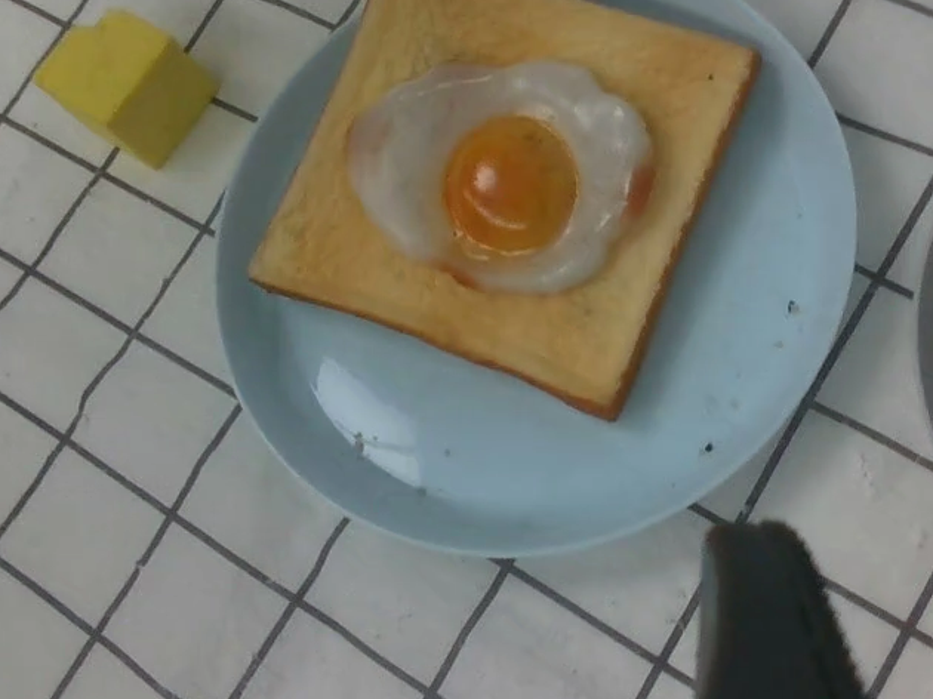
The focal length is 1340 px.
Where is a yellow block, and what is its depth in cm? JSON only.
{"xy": [119, 73], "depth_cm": 43.4}
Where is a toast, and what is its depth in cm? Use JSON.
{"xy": [455, 11], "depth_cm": 40.9}
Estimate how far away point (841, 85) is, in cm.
39.8
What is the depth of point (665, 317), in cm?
38.4
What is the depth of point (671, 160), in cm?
38.0
